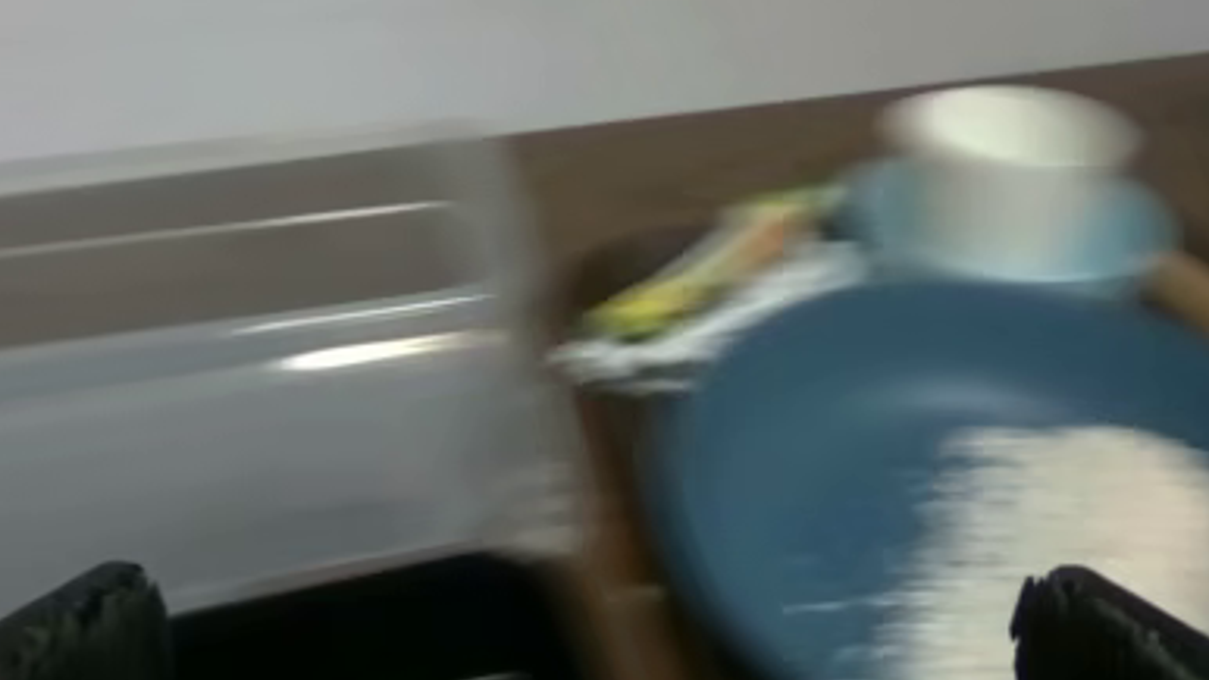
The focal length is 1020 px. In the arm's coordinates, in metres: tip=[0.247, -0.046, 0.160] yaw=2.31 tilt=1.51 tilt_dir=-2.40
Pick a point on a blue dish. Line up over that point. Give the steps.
Blue dish: at (891, 361)
Spot straight below the gripper: below the picture
Offset right in the picture ≈ 0.108 m
Offset up in the picture ≈ 0.237 m
Picture right, in the arm's axes = (cos(yaw), sin(yaw)) = (cos(2.31), sin(2.31)) = (-0.674, 0.739)
Picture up, in the arm's axes = (-sin(yaw), cos(yaw)) = (-0.739, -0.674)
Move = offset right × picture right + offset up × picture up = 0.108 × (-0.674, 0.739) + 0.237 × (-0.739, -0.674) = (-0.248, -0.080) m
Goal = tip + move = (0.247, -0.046) + (-0.248, -0.080) = (-0.001, -0.126) m
Length of the move = √((-0.248)² + (-0.080)²) = 0.261 m
Lined up already (within 0.02 m)? 0.261 ≥ 0.02, so no
